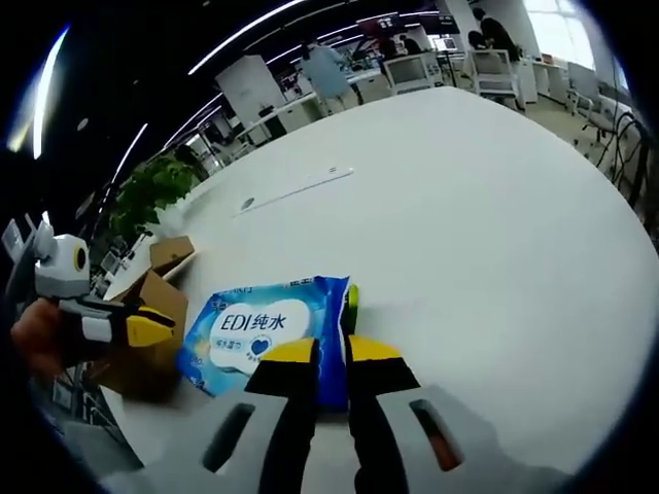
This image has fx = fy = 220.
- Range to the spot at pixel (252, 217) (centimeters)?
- 41.0 centimetres
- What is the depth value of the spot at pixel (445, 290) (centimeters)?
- 16.3 centimetres
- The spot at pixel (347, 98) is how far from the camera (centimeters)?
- 224.5 centimetres
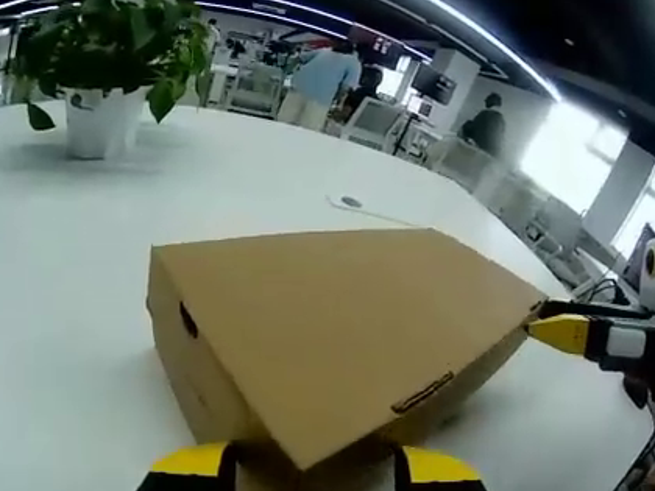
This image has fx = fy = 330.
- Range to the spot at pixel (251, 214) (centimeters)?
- 44.0 centimetres
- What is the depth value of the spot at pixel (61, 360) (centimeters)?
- 17.0 centimetres
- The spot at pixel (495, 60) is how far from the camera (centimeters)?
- 427.6 centimetres
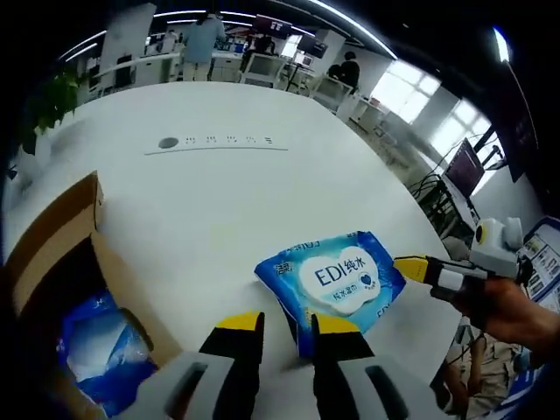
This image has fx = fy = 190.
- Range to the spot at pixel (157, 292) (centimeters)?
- 14.5 centimetres
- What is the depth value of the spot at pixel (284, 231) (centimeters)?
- 24.9 centimetres
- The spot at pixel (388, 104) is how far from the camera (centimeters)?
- 310.2 centimetres
